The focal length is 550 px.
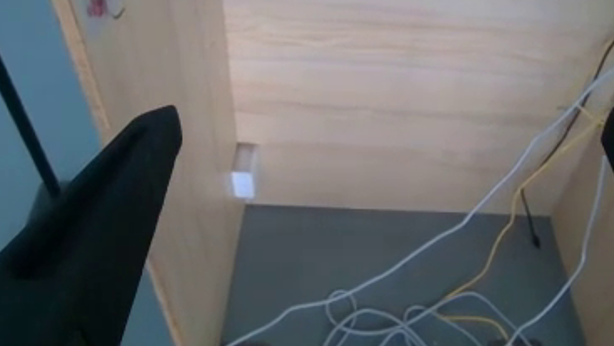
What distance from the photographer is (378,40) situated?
1.00 m

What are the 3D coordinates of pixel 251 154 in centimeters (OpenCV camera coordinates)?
(-11.0, -3.8, 118.4)

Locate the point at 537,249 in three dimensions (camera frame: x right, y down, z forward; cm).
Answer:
(53.8, 17.9, 128.6)

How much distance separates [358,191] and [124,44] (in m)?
0.88

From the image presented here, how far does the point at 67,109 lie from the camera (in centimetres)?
150.2

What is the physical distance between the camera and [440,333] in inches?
46.26

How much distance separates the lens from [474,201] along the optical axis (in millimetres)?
1325

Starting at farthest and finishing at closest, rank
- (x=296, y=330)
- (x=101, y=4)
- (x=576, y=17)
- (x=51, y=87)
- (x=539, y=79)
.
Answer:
1. (x=51, y=87)
2. (x=296, y=330)
3. (x=539, y=79)
4. (x=576, y=17)
5. (x=101, y=4)

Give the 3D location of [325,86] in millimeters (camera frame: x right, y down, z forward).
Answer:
(38, -167, 1086)

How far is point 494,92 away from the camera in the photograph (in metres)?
1.08

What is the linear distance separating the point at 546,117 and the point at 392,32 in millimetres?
387

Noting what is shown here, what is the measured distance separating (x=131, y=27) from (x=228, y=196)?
0.65 m

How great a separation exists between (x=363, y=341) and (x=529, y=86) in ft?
2.00

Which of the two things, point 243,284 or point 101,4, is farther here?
point 243,284

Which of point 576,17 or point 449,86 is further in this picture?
point 449,86

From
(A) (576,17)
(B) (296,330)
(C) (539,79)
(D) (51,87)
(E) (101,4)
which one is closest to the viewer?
(E) (101,4)

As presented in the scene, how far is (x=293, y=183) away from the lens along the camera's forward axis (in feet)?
4.29

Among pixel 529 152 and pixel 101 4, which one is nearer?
pixel 101 4

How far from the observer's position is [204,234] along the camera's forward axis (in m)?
0.93

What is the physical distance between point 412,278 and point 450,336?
0.482ft

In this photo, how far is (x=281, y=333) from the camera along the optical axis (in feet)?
3.86

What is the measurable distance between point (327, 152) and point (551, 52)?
496 millimetres

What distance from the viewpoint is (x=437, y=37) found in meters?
0.99
